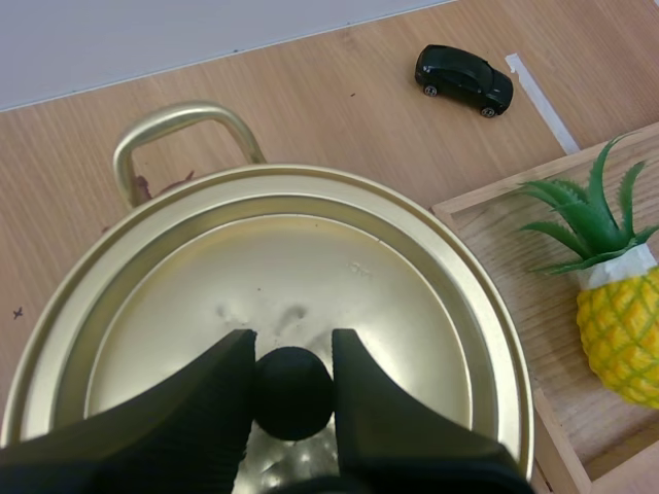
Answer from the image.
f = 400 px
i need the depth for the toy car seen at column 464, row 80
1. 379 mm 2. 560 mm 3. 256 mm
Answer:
3
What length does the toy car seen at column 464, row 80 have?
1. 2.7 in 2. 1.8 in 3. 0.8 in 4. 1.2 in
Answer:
1
